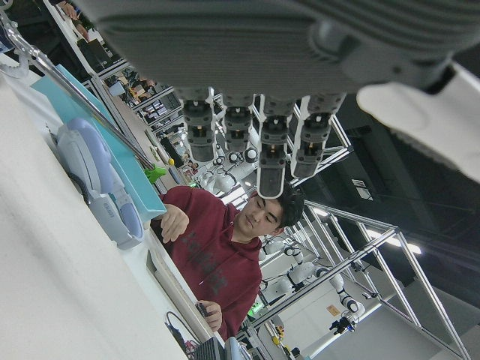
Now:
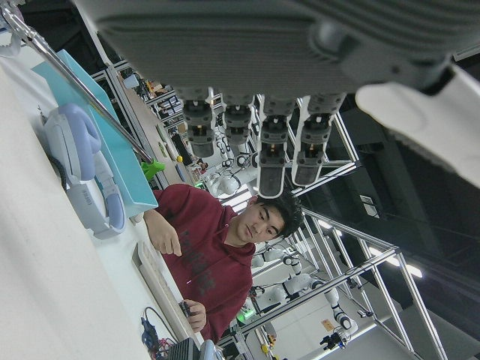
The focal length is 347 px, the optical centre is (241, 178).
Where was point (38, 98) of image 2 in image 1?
[44, 116]
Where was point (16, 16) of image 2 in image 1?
[19, 36]
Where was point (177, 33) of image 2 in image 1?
on the gripper
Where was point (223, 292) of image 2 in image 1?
[234, 289]
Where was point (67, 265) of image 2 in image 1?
[105, 279]
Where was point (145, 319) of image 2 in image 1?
[169, 324]
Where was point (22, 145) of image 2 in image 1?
[44, 164]
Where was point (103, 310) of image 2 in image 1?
[142, 318]
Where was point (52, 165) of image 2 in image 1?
[72, 182]
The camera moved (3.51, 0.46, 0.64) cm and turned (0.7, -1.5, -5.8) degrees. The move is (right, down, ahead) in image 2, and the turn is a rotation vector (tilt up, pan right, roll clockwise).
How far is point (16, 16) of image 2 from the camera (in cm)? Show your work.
In image 1: (19, 36)
Lens distortion: small
Without the rotation = (19, 36) rotated by (-0.7, 1.5, 5.8) degrees = (48, 22)
Parallax in x = 48 - 16 = 32 px
Pixels from centre = 48 - 241 = -193 px
Depth = (focal length × move right - pixels from centre × move ahead) / parallax = (347 × 3.51 - (-193) × 0.64) / 32 = (1217.97 - (-123.52)) / 32 = 1341.49 / 32 = 41.9 cm
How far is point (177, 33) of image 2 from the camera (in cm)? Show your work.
In image 1: it moves with the camera, so can't triangulate
Depth by eye ≈ 8.1 cm
